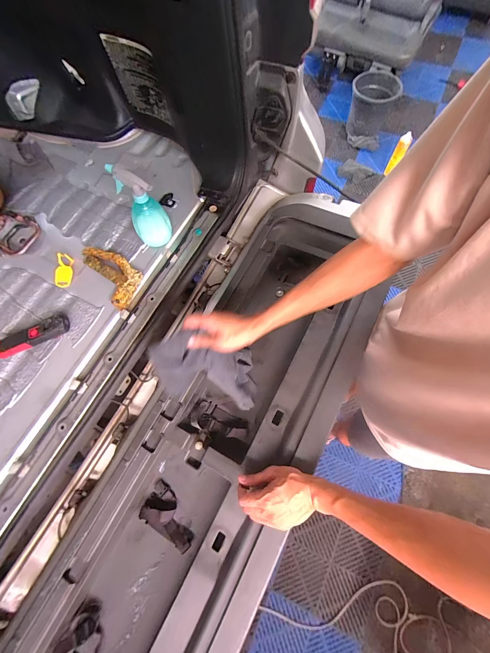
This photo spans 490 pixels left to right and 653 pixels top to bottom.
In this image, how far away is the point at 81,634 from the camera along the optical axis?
46.4 cm

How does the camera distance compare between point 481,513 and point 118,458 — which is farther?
point 481,513

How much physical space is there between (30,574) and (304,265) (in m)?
0.882

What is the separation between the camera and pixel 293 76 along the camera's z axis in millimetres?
536

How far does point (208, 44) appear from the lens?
0.551m

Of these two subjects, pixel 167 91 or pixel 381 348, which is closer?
pixel 381 348

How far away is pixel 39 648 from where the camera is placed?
1.423 ft

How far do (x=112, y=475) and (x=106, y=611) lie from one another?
236mm

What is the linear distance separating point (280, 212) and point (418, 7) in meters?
2.301

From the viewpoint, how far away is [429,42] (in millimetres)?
1816

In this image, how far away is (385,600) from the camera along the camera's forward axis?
109.0cm

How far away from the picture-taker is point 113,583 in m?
0.495

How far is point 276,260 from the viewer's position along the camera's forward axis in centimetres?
67.1

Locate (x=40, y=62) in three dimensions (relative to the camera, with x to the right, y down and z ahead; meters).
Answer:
(-0.571, -0.735, 0.734)

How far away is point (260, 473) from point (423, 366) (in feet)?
1.038

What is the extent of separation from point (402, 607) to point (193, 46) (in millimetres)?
1971

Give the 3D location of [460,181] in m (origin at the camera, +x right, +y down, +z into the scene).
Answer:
(0.212, -0.143, 0.259)

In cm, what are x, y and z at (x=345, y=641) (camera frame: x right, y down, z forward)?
(40.0, 125.6, 104.7)

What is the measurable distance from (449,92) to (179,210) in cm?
228.0

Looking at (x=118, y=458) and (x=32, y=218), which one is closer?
(x=118, y=458)

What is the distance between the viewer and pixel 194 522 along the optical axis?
52.4 centimetres

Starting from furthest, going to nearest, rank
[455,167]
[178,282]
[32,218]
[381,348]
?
[32,218], [178,282], [381,348], [455,167]

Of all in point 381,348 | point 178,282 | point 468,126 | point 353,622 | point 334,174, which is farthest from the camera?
point 334,174
